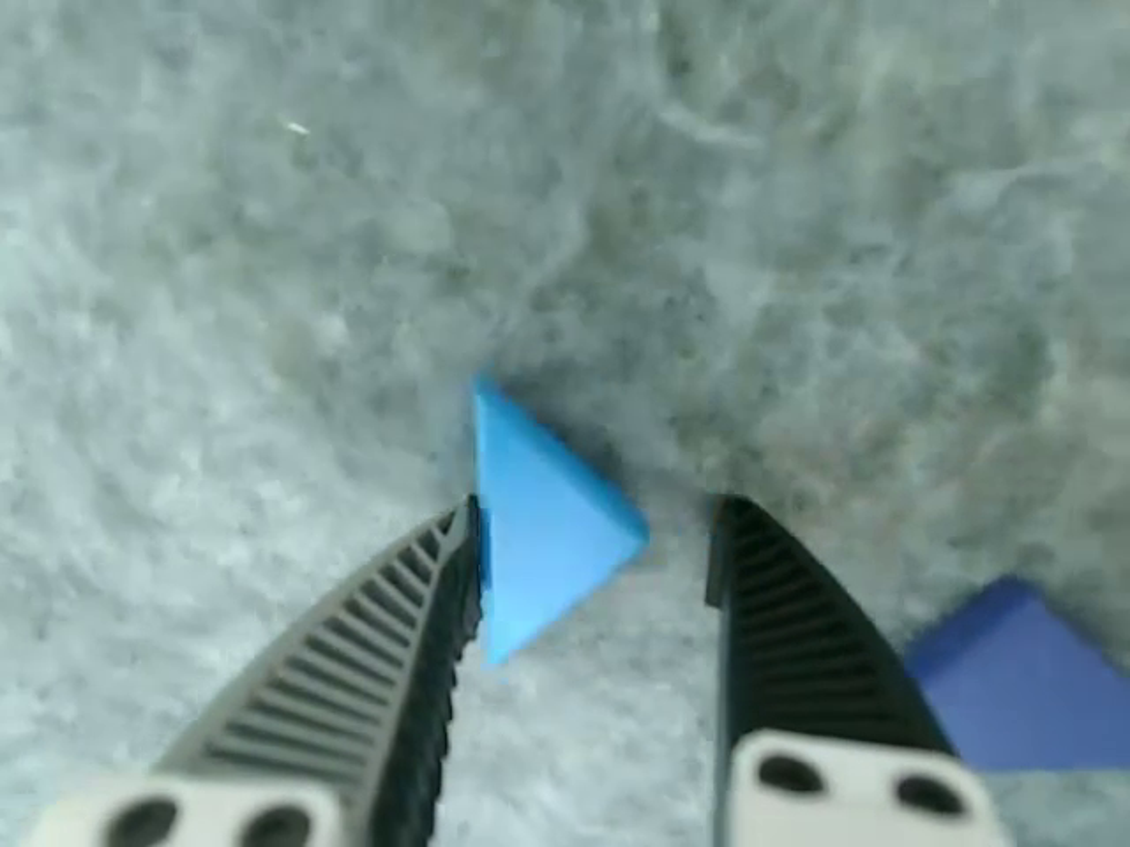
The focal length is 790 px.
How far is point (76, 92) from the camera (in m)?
0.098
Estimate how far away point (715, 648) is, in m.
0.131
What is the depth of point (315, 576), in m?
0.125
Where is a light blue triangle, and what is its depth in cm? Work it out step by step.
Position in the image: (539, 519)
Edges: (482, 520), (643, 513)
Size in pixels = sqrt((643 - 482)^2 + (520 - 513)^2) = 161 px
Actual size: about 2.4 cm
Distance from the camera = focal length * actual size / size in pixels = 790 * 2.4 / 161 = 11.8 cm
